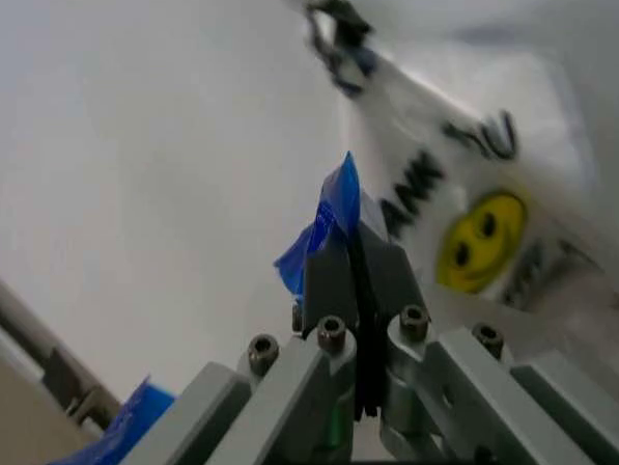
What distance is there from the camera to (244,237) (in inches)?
18.92

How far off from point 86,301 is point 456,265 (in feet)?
2.238

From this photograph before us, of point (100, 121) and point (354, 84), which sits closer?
point (354, 84)

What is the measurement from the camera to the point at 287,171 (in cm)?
42.0

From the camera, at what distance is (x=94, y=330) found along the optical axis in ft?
2.293

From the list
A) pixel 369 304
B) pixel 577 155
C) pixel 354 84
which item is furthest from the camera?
pixel 354 84

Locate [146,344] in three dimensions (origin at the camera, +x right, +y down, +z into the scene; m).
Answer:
(-0.319, 0.163, 0.655)

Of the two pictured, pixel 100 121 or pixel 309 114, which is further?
pixel 100 121

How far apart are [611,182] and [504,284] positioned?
0.120 meters

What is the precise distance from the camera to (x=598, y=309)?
0.351 m

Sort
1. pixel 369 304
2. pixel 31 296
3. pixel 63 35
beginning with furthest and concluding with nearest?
1. pixel 31 296
2. pixel 63 35
3. pixel 369 304

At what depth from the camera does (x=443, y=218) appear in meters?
0.351

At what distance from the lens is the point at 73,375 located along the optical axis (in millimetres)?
800

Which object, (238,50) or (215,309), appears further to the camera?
(215,309)

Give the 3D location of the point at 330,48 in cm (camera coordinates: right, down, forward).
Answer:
(2.0, -13.4, 32.7)

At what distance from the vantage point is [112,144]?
495mm

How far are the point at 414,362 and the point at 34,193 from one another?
72.1 centimetres

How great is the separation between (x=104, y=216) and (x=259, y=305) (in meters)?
0.287

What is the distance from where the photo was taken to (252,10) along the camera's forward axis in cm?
36.5

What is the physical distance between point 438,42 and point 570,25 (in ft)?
0.383

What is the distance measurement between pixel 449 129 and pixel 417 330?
0.919 feet

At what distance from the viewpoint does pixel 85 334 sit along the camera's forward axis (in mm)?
718

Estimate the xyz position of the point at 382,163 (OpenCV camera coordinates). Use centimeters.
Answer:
(7.5, -5.4, 34.8)
